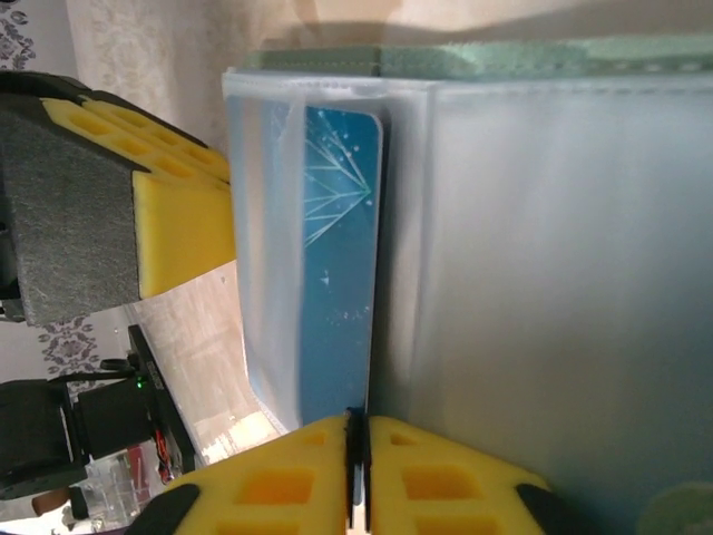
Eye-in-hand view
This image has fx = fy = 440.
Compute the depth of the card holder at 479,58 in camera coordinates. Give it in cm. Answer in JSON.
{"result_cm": 6.5}
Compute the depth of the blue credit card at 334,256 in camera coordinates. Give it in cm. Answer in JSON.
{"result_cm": 8.6}
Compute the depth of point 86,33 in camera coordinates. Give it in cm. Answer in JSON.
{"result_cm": 37.5}
